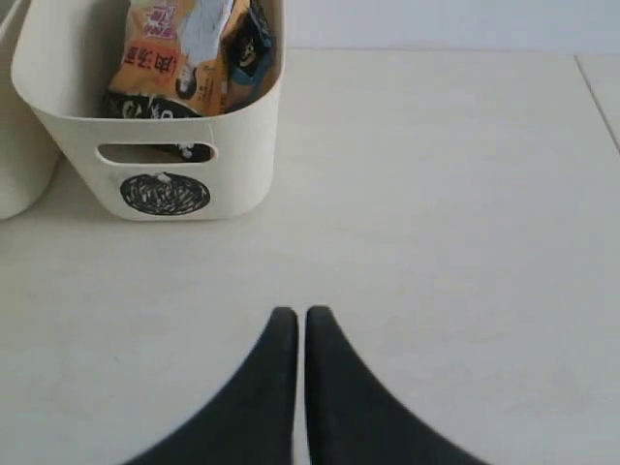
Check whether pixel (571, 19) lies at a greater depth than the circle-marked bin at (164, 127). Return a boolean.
true

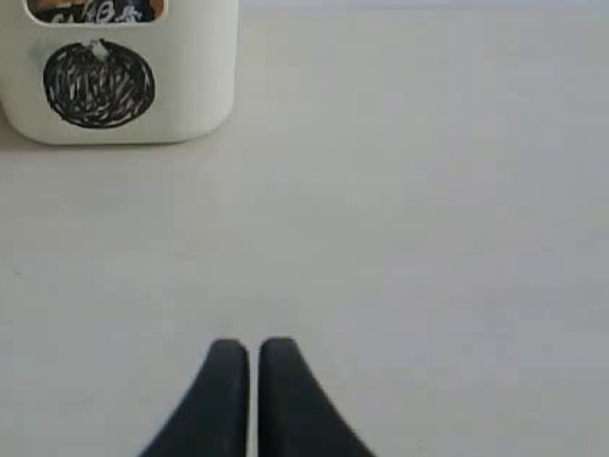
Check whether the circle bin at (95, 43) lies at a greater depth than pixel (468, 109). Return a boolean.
false

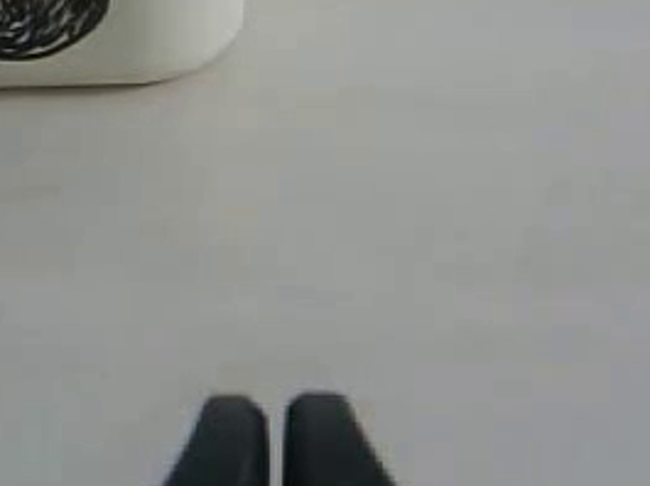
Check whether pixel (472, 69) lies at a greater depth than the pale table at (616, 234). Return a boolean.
true

